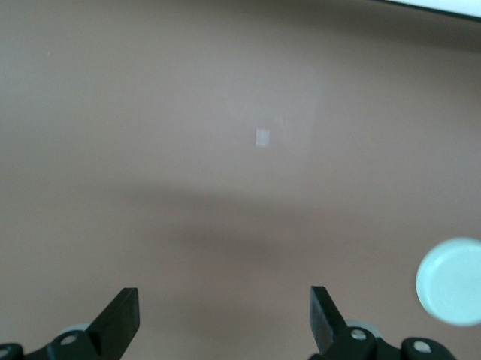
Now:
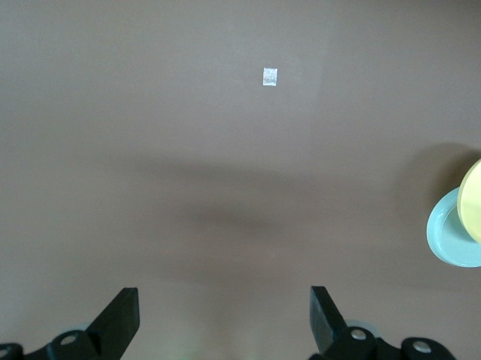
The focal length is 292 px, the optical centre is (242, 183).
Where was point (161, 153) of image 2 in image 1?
[158, 205]
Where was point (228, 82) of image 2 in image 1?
[223, 141]
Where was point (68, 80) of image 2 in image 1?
[75, 136]
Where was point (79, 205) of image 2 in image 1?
[75, 253]
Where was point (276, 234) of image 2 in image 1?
[268, 286]
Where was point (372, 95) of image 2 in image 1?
[357, 155]
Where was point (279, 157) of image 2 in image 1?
[271, 211]
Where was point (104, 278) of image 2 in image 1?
hidden
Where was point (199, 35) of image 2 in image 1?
[198, 99]
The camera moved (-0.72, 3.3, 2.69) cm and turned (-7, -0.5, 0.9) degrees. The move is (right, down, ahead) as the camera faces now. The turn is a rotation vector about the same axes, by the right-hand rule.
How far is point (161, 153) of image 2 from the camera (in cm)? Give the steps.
Match in image 1: (158, 205)
Lens distortion: small
Without the rotation = (158, 205) rotated by (7, 0.5, -0.9) degrees = (161, 171)
Shift in y = 171 - 153 = 18 px
Pixels from centre = 171 - 183 = -12 px
Depth = (focal length * move down - pixels from centre * move ahead) / shift = (292 * 3.3 - (-12) * 2.69) / 18 = (963.6 - (-32.28)) / 18 = 995.88 / 18 = 55.3 cm
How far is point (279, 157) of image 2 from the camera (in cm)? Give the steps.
Match in image 1: (271, 211)
Lens distortion: small
Without the rotation = (271, 211) rotated by (7, 0.5, -0.9) degrees = (274, 175)
Shift in y = 175 - 157 = 18 px
Pixels from centre = 175 - 183 = -8 px
Depth = (focal length * move down - pixels from centre * move ahead) / shift = (292 * 3.3 - (-8) * 2.69) / 18 = (963.6 - (-21.52)) / 18 = 985.12 / 18 = 54.7 cm
